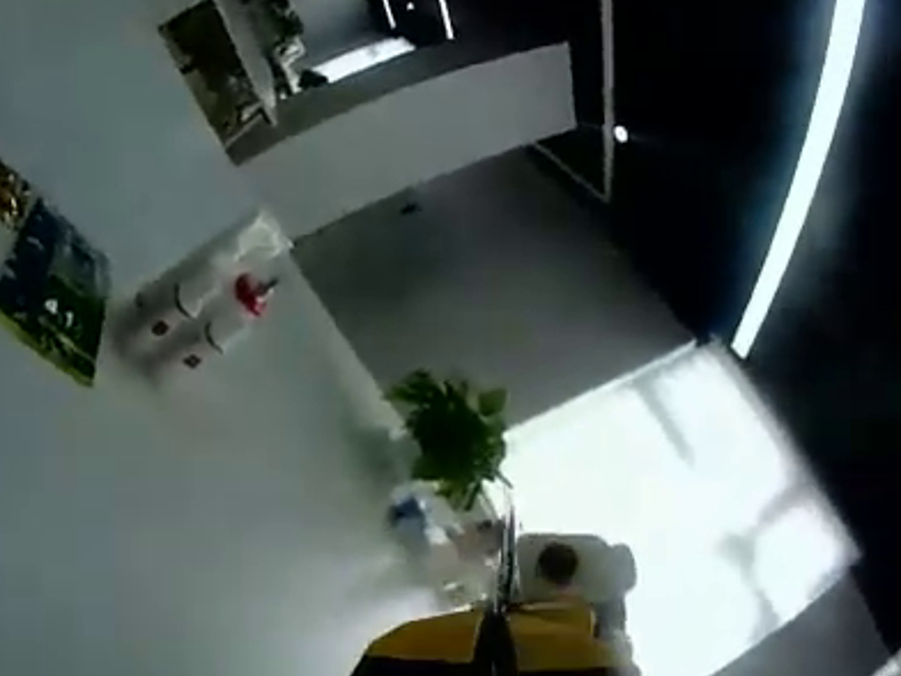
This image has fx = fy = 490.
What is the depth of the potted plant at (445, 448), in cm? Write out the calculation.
True span ≈ 30.7 cm
Edge pixels: (444, 497), (448, 377)
Span in pixels = √((448 − 444)² + (497 − 377)²) = 120 px
Depth = focal length × true span ÷ span in pixels = 490 × 30.7 ÷ 120 = 125.4 cm
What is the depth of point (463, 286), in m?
3.173
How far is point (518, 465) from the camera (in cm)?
264.8
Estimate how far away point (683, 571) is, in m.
2.314
